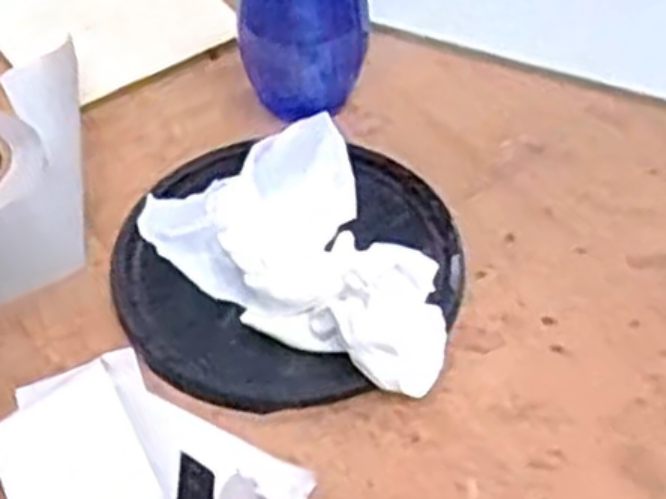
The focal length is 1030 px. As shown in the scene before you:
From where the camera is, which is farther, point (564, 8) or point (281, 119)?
point (564, 8)

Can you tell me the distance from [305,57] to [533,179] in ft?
0.83

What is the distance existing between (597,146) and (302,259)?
1.112ft

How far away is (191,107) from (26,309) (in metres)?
0.29

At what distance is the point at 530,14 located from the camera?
1435 mm

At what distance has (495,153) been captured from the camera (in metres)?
1.07

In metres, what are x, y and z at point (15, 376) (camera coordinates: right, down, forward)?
(-0.272, 0.109, 0.872)

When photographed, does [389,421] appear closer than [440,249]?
Yes

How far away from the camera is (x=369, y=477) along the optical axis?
0.81 m

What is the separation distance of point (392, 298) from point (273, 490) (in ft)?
0.63

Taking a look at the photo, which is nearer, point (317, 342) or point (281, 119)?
point (317, 342)

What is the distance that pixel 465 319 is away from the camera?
2.980 feet

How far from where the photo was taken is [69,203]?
95.0 centimetres

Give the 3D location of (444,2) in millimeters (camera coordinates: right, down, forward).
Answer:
(157, -347, 1502)

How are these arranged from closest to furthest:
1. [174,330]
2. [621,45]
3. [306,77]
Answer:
1. [174,330]
2. [306,77]
3. [621,45]

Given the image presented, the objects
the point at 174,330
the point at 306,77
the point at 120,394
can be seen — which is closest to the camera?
the point at 120,394

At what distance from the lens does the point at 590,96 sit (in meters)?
1.12

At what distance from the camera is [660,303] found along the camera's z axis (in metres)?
0.94

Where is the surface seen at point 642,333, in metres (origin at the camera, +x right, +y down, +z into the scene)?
(0.271, 0.075, 0.916)

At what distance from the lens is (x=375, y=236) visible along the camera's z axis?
37.73 inches

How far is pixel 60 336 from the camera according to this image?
2.924ft

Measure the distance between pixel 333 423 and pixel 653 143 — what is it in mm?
452

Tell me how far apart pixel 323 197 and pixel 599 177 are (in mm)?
275
